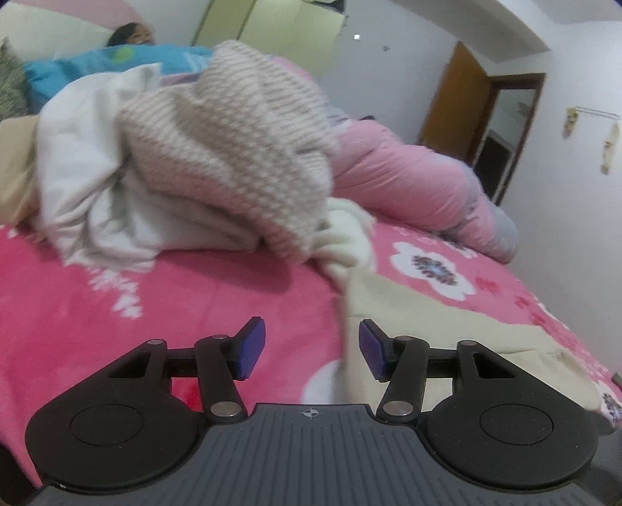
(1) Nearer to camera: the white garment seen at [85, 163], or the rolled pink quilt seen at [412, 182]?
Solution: the white garment
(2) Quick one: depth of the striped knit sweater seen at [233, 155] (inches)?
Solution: That's 10.9 inches.
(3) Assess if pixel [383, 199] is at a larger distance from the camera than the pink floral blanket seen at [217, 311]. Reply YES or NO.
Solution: YES
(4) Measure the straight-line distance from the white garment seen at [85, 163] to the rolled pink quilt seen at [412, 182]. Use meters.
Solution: I get 0.734 meters.
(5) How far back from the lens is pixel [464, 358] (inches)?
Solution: Somewhere near 3.3 inches.
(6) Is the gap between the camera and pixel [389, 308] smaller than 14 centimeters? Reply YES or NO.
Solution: NO
